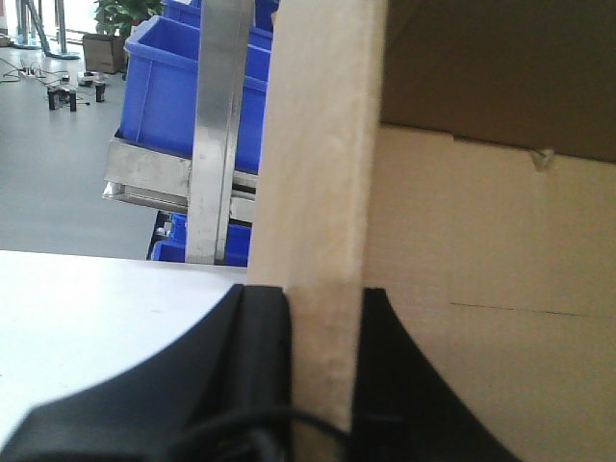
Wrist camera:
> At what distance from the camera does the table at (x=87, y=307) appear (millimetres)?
It's about 655 millimeters away.
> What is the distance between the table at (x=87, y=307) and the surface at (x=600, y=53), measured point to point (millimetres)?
It comes to 645 millimeters.
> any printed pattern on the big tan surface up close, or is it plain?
Plain, no printed pattern
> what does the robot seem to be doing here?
Gripping or handling a box
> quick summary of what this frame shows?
A tan cardboard-like box is held up close by a dark gripper over a white surface, with blue bins by a metal post in the background.
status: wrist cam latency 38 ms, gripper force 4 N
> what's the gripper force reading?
The gripper force is 4 N.
